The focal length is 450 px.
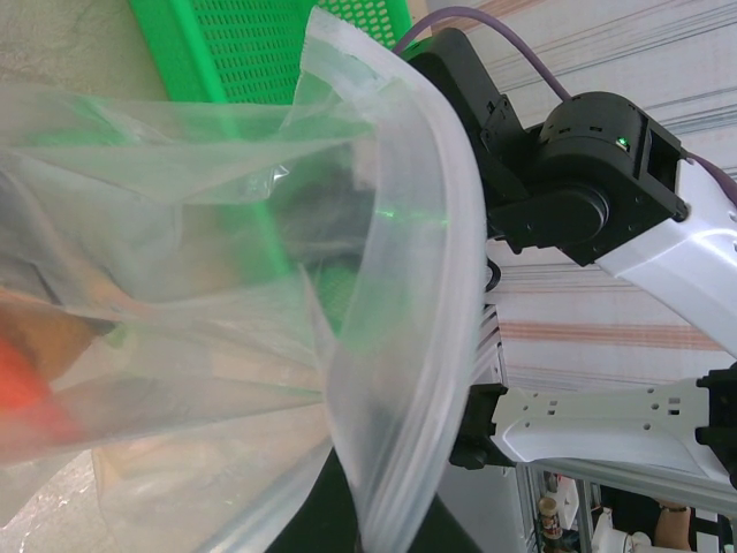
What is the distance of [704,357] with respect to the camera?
0.643 metres

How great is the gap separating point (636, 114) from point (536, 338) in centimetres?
60.6

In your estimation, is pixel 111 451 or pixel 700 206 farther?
pixel 111 451

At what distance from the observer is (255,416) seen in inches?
15.43

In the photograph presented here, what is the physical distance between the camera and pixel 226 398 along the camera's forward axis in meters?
0.367

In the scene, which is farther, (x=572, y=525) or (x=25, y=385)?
(x=572, y=525)

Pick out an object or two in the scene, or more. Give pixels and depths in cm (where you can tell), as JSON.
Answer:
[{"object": "bag", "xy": [207, 230], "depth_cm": 32.1}, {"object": "pale zipper", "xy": [463, 254]}]

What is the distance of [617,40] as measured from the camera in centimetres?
59.5

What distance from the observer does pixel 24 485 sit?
0.274m

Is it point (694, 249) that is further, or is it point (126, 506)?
point (126, 506)

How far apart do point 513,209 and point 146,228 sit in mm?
240

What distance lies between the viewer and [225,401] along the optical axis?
36.7 cm

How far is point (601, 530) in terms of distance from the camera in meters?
1.161

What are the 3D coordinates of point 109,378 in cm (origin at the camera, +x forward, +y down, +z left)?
(30.6, 7.2, 17.4)

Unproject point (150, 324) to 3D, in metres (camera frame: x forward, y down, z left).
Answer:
(0.322, 0.036, 0.154)

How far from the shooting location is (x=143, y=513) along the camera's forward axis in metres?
0.328

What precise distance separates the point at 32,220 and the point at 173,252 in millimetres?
84

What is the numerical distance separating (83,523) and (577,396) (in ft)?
1.459
